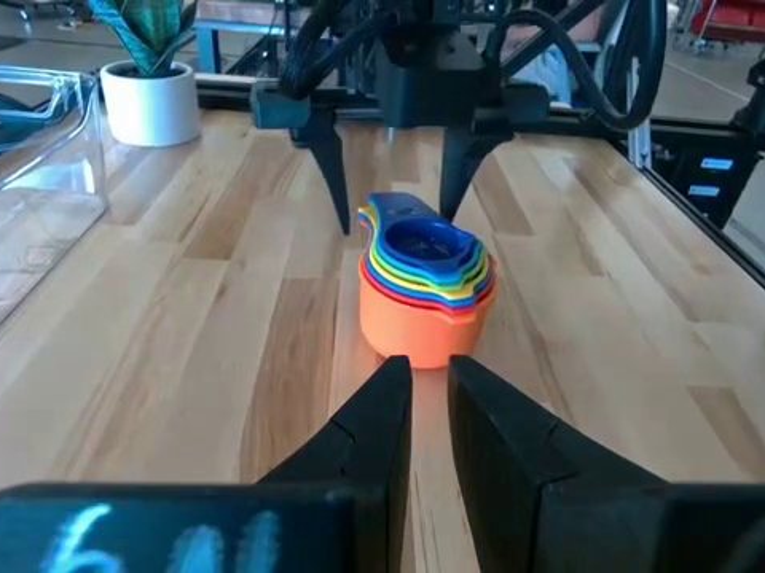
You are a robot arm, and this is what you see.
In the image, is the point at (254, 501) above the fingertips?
No.
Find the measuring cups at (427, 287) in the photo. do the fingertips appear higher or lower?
Lower.
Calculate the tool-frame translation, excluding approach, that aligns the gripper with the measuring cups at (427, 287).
Right: 1.1 centimetres, down: 4.0 centimetres.
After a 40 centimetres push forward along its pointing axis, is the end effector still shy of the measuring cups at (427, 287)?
No.
